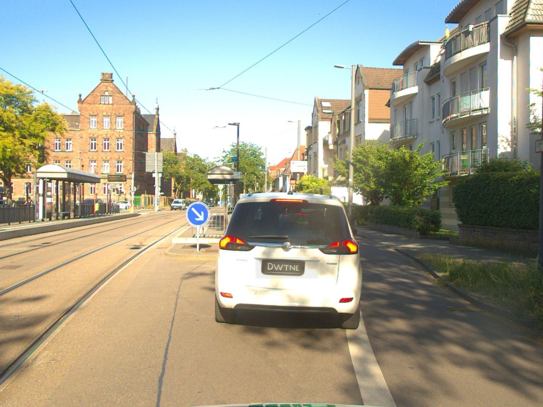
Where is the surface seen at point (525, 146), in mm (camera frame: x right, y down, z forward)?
(11087, -2362, 24065)

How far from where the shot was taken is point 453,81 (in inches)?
1191

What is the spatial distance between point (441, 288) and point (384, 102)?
41440 millimetres

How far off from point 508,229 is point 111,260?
11.3 meters

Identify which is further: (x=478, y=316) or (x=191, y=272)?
(x=191, y=272)

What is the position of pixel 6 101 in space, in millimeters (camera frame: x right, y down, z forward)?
(-26985, -9845, 55309)

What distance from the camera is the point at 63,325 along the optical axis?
6.78 m

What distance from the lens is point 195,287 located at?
9.86m

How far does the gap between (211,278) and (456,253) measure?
8.16 m

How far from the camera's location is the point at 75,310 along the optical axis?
7.71 metres

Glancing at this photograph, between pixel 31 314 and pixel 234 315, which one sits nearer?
pixel 234 315

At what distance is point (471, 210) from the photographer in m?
18.4

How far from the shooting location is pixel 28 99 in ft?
183

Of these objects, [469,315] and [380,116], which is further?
[380,116]

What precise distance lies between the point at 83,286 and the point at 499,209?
12.2m

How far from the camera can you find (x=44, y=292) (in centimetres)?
908

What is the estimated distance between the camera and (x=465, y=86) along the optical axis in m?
28.6

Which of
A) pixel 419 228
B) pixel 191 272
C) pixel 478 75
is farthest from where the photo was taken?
pixel 478 75

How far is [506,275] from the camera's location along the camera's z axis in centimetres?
905

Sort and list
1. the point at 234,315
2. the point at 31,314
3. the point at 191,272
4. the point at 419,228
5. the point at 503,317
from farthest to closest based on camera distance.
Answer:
the point at 419,228, the point at 191,272, the point at 503,317, the point at 31,314, the point at 234,315

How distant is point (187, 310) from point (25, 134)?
175ft

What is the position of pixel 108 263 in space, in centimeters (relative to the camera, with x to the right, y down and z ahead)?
(-397, 140, 1326)

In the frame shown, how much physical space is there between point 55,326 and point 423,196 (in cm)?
2449
